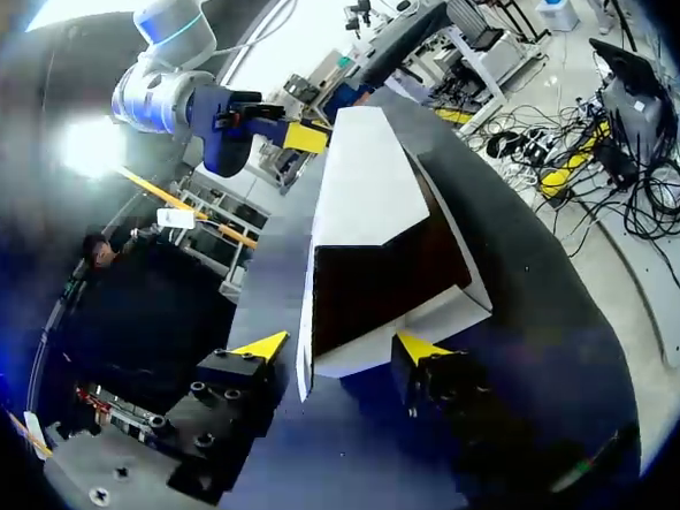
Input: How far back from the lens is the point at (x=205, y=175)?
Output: 361 cm
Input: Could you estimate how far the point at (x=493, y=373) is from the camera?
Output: 9 cm
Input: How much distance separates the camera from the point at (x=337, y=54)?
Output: 330 cm
